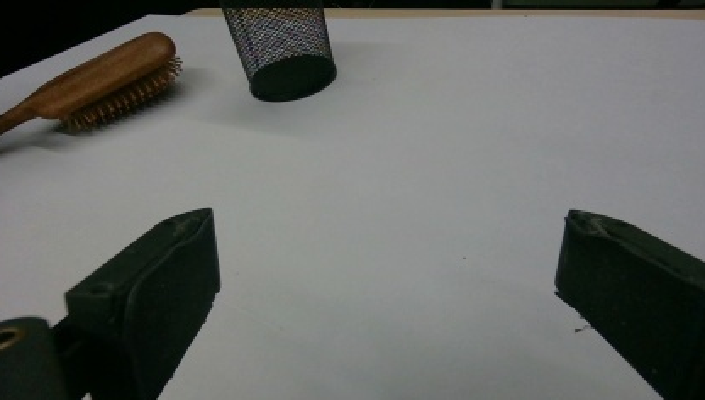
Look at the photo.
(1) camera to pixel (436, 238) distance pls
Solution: approx. 18.7 centimeters
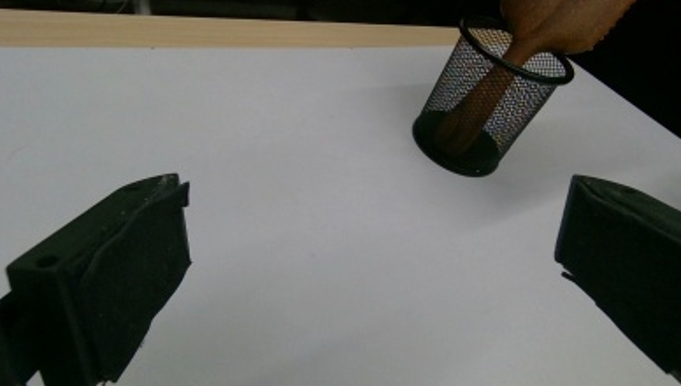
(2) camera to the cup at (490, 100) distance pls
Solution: approx. 26.8 centimeters
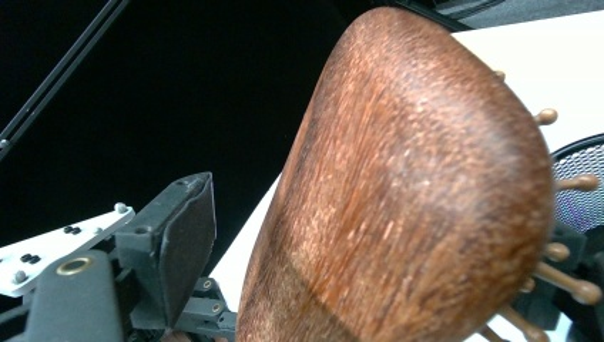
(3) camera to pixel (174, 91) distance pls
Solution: approx. 105.2 centimeters
